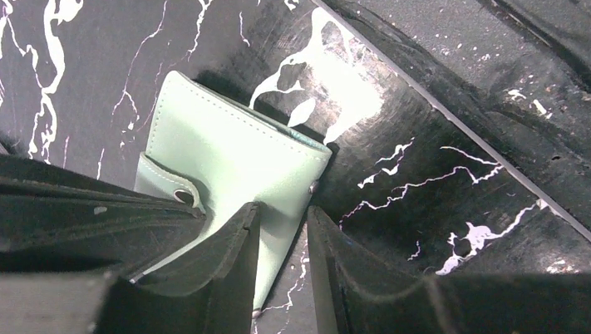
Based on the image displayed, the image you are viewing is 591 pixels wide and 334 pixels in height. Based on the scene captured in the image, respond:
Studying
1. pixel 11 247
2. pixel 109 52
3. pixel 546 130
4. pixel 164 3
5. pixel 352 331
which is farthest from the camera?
pixel 109 52

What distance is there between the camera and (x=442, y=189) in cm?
12.9

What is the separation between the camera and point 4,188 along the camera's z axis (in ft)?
0.37

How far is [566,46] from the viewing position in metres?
0.11

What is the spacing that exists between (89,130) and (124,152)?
0.03 meters

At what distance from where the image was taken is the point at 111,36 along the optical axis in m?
0.17

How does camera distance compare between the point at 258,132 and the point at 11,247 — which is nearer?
the point at 11,247

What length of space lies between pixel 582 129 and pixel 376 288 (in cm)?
10.3

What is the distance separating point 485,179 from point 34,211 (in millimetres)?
144

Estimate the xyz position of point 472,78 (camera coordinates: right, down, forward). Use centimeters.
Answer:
(6.4, -3.2, 13.0)

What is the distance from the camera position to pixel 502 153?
131 mm

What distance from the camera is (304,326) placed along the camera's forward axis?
0.558 ft

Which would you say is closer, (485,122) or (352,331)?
(352,331)

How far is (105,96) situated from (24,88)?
0.238 ft

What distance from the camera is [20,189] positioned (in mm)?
114

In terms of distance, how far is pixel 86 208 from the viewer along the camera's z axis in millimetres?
120

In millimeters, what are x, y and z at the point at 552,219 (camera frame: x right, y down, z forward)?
(83, 17, 117)

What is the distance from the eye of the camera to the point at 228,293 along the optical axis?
0.08m

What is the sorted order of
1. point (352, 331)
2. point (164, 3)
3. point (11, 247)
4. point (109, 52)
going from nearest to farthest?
point (352, 331), point (11, 247), point (164, 3), point (109, 52)

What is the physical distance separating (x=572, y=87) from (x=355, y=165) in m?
0.07

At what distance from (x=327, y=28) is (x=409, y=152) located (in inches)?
2.12

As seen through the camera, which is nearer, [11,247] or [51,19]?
[11,247]

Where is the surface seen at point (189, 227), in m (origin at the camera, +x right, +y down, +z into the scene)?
(-0.045, 0.026, 0.152)
